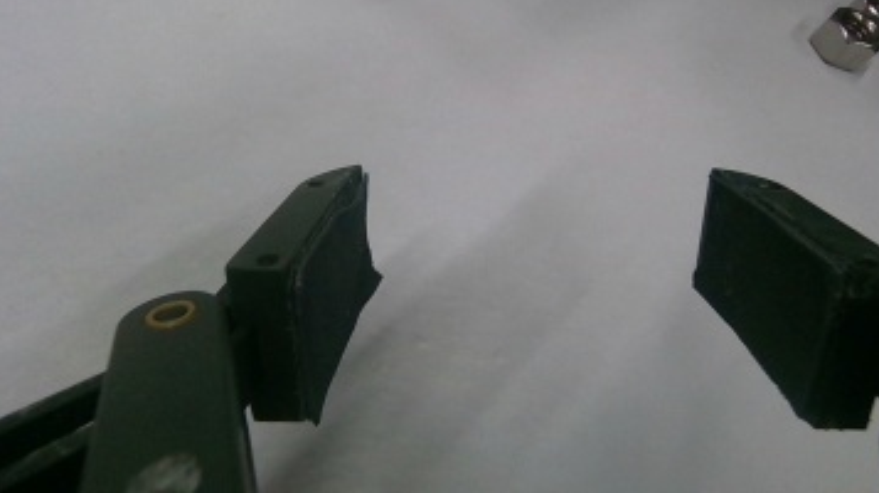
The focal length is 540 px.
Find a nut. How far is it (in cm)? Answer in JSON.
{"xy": [848, 40], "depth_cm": 19.3}
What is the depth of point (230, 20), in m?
0.151
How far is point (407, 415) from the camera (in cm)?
11.1
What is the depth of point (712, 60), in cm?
18.7
